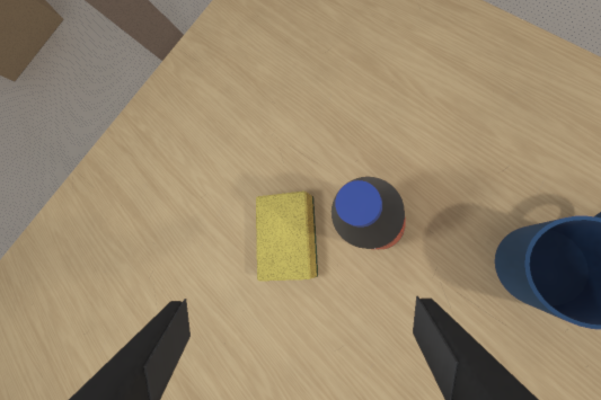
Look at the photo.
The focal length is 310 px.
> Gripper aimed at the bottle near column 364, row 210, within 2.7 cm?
No.
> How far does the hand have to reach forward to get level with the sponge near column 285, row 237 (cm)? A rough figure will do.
23 cm.
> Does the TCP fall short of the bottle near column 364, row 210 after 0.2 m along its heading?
No.
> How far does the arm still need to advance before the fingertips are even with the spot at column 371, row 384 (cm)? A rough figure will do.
16 cm.
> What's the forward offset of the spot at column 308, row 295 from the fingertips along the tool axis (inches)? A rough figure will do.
9 in.
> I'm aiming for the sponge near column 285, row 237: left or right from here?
Left.
